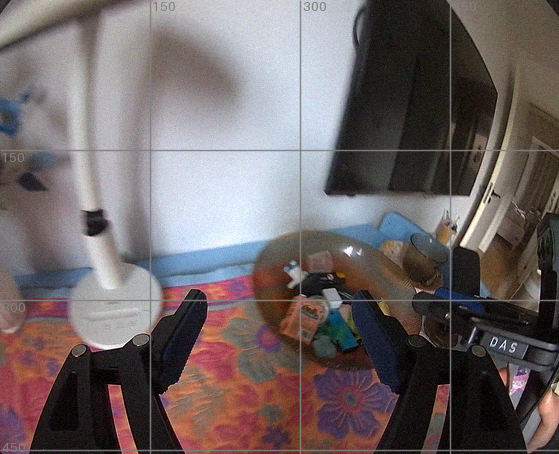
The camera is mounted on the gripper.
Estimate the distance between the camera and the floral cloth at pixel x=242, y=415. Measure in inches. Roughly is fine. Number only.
8
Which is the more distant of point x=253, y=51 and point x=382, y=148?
point x=382, y=148
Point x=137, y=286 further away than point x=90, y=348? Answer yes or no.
yes
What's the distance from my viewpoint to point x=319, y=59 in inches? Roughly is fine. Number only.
13
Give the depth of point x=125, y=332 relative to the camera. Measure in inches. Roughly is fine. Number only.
9
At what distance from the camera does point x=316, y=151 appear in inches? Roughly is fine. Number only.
18
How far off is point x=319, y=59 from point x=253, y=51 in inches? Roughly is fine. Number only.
5
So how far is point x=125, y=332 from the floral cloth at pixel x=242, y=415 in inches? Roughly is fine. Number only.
7
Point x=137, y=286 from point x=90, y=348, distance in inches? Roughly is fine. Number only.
5
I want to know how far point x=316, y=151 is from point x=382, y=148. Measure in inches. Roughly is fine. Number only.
5
